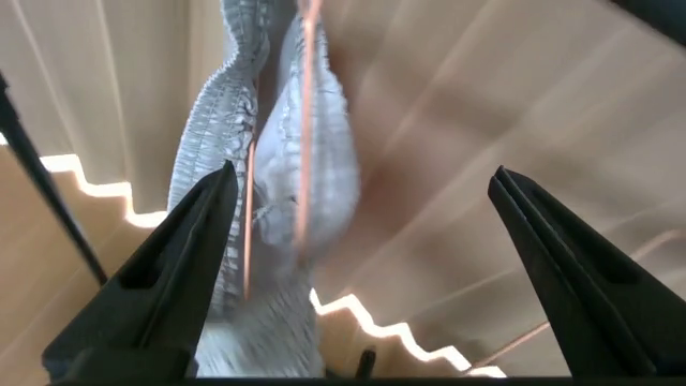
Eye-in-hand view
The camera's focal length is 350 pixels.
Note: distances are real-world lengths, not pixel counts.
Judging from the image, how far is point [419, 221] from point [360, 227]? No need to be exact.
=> about 0.12 m
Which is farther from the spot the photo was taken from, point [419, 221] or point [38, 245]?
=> point [38, 245]
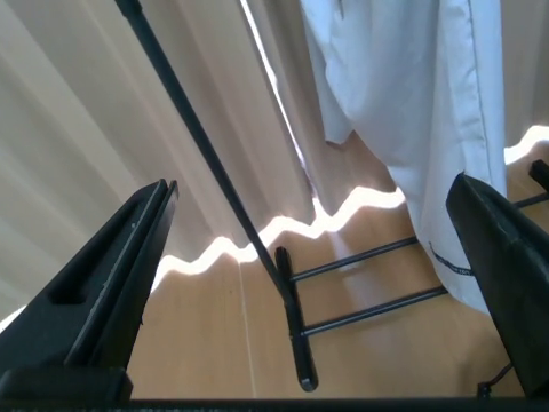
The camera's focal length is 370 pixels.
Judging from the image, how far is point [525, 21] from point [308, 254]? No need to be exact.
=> about 0.75 m
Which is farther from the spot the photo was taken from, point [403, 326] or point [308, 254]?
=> point [308, 254]
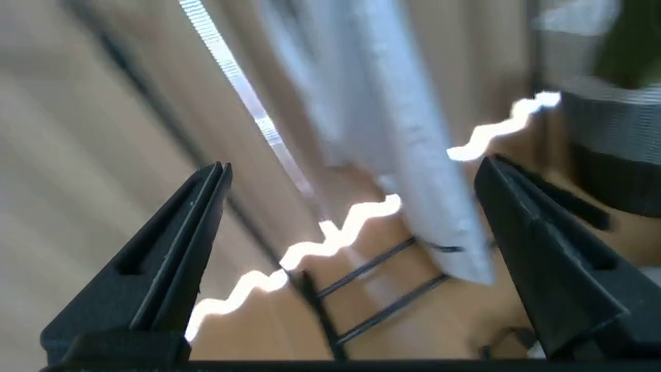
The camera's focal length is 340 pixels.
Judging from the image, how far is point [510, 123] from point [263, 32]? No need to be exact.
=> about 0.85 m
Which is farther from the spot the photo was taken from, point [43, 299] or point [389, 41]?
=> point [43, 299]
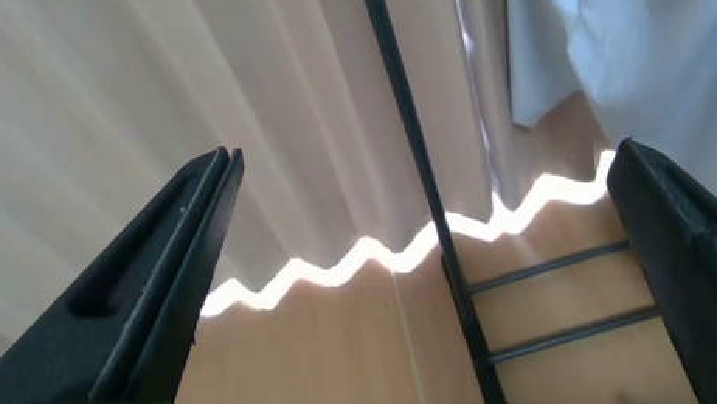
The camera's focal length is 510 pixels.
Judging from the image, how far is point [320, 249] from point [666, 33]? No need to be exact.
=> about 0.82 m
